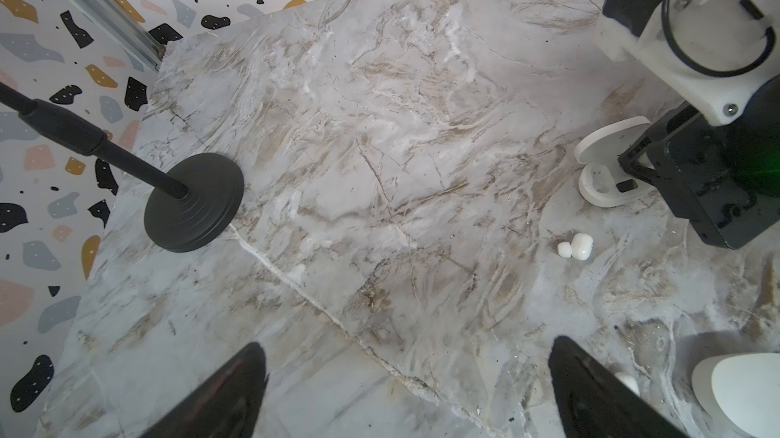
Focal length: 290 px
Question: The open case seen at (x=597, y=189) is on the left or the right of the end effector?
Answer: right

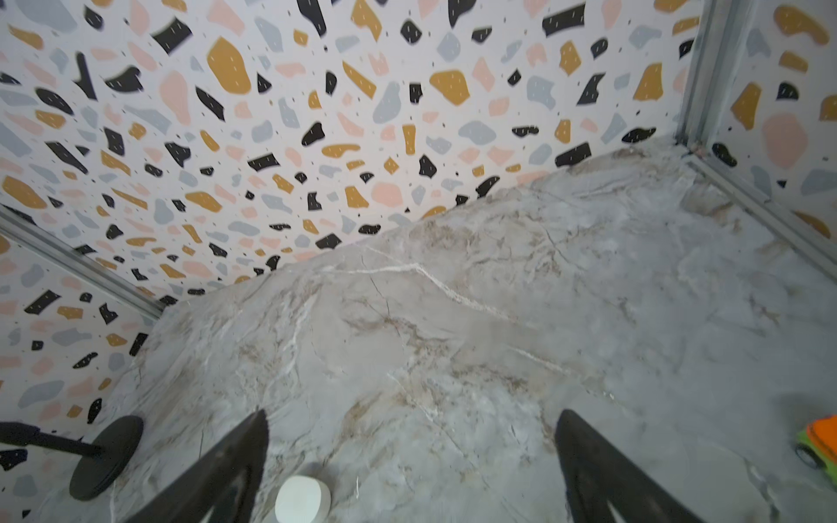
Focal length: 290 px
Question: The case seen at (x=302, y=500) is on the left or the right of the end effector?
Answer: left

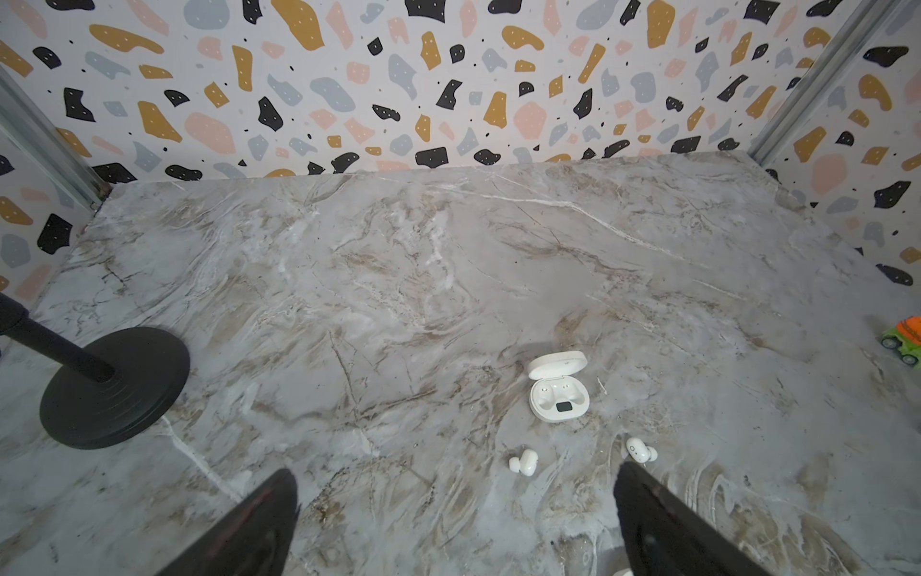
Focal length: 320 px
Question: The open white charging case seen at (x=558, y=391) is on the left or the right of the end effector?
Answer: right

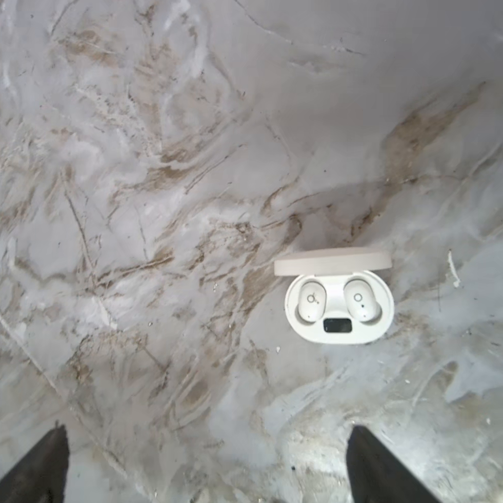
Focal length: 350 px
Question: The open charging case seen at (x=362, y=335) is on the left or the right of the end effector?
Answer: right

